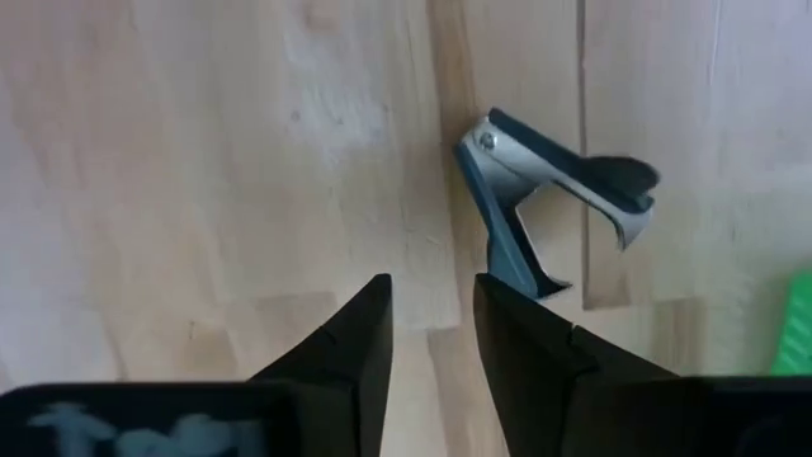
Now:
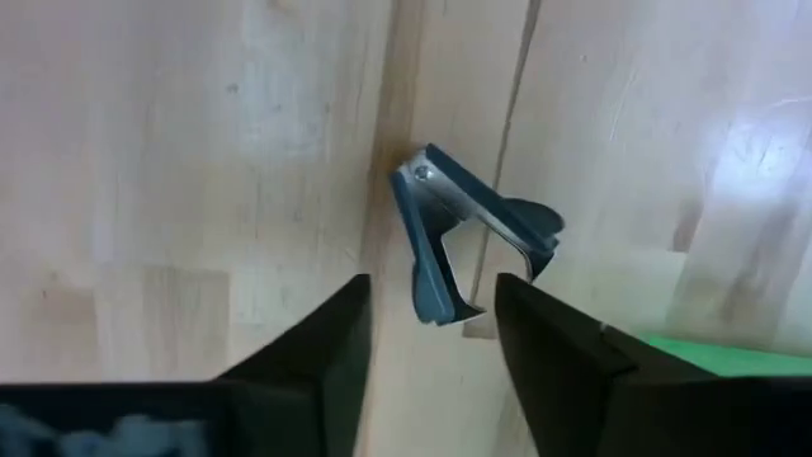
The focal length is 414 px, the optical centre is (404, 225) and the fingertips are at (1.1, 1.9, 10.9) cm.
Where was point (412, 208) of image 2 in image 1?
[481, 180]
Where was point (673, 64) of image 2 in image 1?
out of view
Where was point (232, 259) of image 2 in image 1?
[334, 276]
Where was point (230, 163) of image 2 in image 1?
[307, 185]
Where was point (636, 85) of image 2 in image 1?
out of view
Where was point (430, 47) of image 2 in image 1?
[474, 9]
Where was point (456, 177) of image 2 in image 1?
[523, 138]
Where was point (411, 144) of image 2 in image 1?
[479, 115]
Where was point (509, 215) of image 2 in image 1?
[590, 174]
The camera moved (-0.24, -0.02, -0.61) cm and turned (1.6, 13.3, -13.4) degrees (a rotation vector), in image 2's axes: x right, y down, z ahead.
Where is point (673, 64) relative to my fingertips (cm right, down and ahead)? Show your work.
In image 1: out of view, so can't triangulate
Depth: about 14.2 cm
Right of the camera = (x - centre x) * depth / focal length = (673 - 404) * 14.2 / 414 = 9.2 cm
Down from the camera = (y - centre y) * depth / focal length = (64 - 225) * 14.2 / 414 = -5.5 cm
From the fingertips = (right, down, depth) - fingertips = (9.2, -5.5, 14.2) - (1.1, 1.9, 10.9) = (8.1, -7.4, 3.3) cm
Between the fingers? no
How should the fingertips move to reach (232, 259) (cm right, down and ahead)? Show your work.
In image 1: (334, 276)
Lens distortion: small
Without the rotation = (334, 276) rotated by (-1.6, -13.3, 13.4) degrees = (217, 261)
Shift in x = 217 - 232 = -15 px
Pixels from centre = 217 - 404 = -187 px
Depth = (focal length * move right - pixels from centre * move ahead) / shift = (414 * (-0.24) - (-187) * (-0.61)) / (-15) = (-99.36 - 114.07) / (-15) = -213.43 / (-15) = 14.2 cm
Right of the camera = (x - centre x) * depth / focal length = (232 - 404) * 14.2 / 414 = -5.9 cm
Down from the camera = (y - centre y) * depth / focal length = (259 - 225) * 14.2 / 414 = 1.2 cm
From the fingertips = (right, down, depth) - fingertips = (-5.9, 1.2, 14.2) - (1.1, 1.9, 10.9) = (-7.0, -0.7, 3.3) cm
Between the fingers? no
